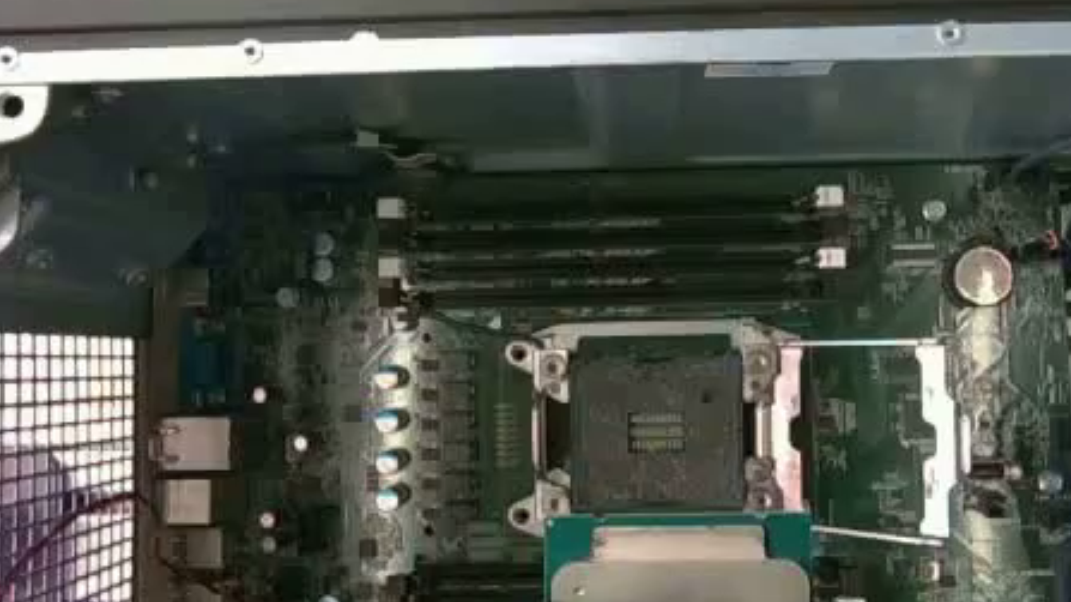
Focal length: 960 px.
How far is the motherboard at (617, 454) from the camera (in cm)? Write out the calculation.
True size: about 30.1 cm
Endpoints: (156, 454), (1065, 454)
Apparent size = 1065 - 156 = 909 px
Depth = focal length * true size / apparent size = 960 * 30.1 / 909 = 31.8 cm
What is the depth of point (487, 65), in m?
0.187
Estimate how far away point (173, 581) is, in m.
0.310
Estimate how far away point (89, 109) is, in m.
0.223
